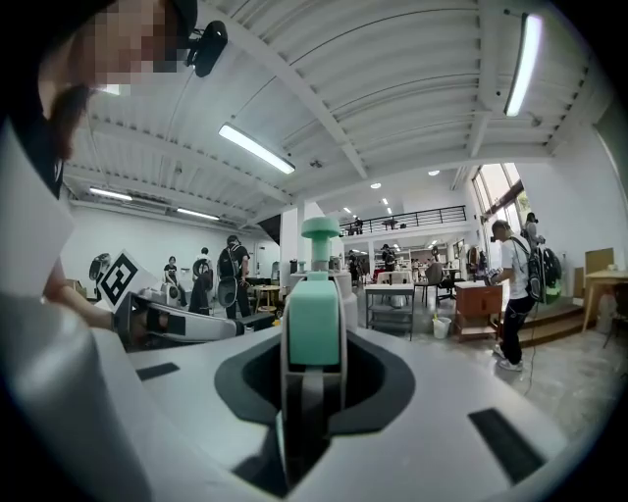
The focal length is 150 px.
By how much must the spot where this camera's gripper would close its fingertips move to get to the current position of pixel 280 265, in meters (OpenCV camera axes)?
(-0.980, 0.341, 3.669)

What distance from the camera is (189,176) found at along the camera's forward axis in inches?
88.32

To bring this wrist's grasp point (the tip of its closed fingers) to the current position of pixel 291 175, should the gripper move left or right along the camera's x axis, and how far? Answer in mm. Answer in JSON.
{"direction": "left", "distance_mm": 505}

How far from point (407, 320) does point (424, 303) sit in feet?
2.495

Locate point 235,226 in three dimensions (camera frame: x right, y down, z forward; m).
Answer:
(-3.021, -0.846, 4.943)

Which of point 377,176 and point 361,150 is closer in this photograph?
point 361,150

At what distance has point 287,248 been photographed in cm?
393.5

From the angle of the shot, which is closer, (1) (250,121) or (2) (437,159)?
(1) (250,121)

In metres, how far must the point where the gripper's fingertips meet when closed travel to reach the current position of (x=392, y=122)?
2.393

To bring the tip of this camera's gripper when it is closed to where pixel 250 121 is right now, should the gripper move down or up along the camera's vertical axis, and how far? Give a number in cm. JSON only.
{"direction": "up", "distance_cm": 168.3}

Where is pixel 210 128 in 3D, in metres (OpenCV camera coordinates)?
(-1.439, -1.626, 1.380)

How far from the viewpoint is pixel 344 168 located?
251.0 cm

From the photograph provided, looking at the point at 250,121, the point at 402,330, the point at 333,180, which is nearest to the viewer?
the point at 250,121

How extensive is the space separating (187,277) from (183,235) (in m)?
1.341

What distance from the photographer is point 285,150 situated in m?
2.029

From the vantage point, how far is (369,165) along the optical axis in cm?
239.8

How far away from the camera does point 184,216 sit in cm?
364.2

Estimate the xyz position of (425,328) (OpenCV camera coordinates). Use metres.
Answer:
(1.633, 1.201, 1.803)

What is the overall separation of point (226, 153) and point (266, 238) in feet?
13.484

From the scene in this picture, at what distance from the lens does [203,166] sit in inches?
73.89

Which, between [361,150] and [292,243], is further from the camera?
[292,243]

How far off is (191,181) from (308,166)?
2.507 m

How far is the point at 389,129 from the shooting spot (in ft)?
5.196

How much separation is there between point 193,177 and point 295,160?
2.149 metres

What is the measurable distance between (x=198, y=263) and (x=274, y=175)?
7.318 ft

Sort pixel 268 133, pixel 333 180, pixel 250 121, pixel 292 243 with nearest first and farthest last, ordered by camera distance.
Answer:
pixel 250 121 → pixel 268 133 → pixel 333 180 → pixel 292 243

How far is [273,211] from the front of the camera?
12.565ft
